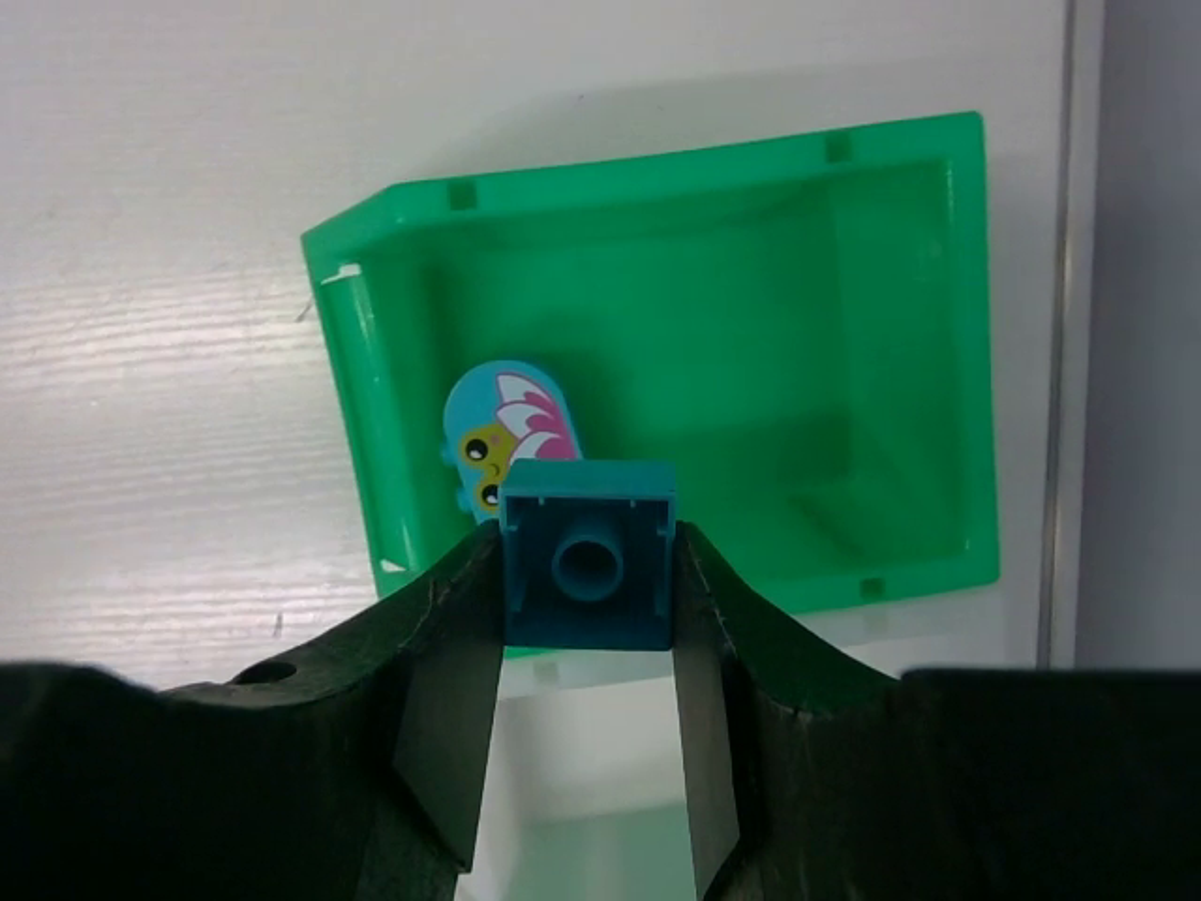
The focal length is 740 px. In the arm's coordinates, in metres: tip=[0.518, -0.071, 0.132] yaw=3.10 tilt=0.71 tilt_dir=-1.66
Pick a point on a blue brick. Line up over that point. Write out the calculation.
Blue brick: pixel (588, 556)
Spot straight below the gripper: (588, 538)
Gap right in the picture: about 0.000 m
Gap up in the picture: about 0.000 m
Picture right, in the arm's axes = (cos(yaw), sin(yaw)) = (cos(3.10), sin(3.10)) = (-0.999, 0.042)
Picture up, in the arm's axes = (-sin(yaw), cos(yaw)) = (-0.042, -0.999)
Move = gap right * picture right + gap up * picture up = 0.000 * (-0.999, 0.042) + 0.000 * (-0.042, -0.999) = (0.000, 0.000) m
Goal = tip + move = (0.518, -0.071) + (0.000, 0.000) = (0.518, -0.071) m
Length of the move = sqrt(0.000^2 + 0.000^2) = 0.000 m
Lined up to begin with (within 0.02 m)? 0.000 < 0.02, so yes
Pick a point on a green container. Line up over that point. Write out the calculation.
Green container: pixel (753, 246)
Spot straight below the gripper: (588, 538)
Gap right in the picture: about 0.055 m
Gap up in the picture: about 0.067 m
Picture right, in the arm's axes = (cos(yaw), sin(yaw)) = (cos(3.10), sin(3.10)) = (-0.999, 0.042)
Picture up, in the arm's axes = (-sin(yaw), cos(yaw)) = (-0.042, -0.999)
Move = gap right * picture right + gap up * picture up = 0.055 * (-0.999, 0.042) + 0.067 * (-0.042, -0.999) = (-0.058, -0.065) m
Goal = tip + move = (0.518, -0.071) + (-0.058, -0.065) = (0.460, -0.136) m
Length of the move = sqrt((-0.058)^2 + (-0.065)^2) = 0.087 m
Lined up to begin with (within 0.02 m)? 0.087 >= 0.02, so no
